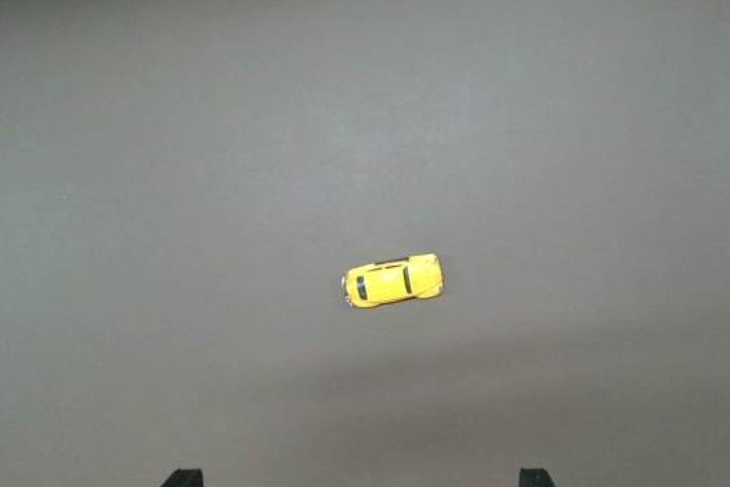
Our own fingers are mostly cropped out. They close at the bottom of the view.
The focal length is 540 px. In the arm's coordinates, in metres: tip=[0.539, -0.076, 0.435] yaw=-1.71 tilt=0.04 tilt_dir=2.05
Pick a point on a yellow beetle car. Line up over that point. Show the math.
Yellow beetle car: at (412, 277)
Going straight down, the gripper lands at: (401, 289)
Offset right in the picture: about 0.011 m
Offset up in the picture: about 0.012 m
Picture right, in the arm's axes = (cos(yaw), sin(yaw)) = (cos(-1.71), sin(-1.71)) = (-0.139, -0.990)
Picture up, in the arm's axes = (-sin(yaw), cos(yaw)) = (0.990, -0.139)
Move = offset right * picture right + offset up * picture up = 0.011 * (-0.139, -0.990) + 0.012 * (0.990, -0.139) = (0.010, -0.013) m
New position = tip + move = (0.539, -0.076) + (0.010, -0.013) = (0.549, -0.089) m
Distance to move = sqrt(0.010^2 + (-0.013)^2) = 0.016 m
Lined up before moving (within 0.02 m)? 0.016 < 0.02, so yes
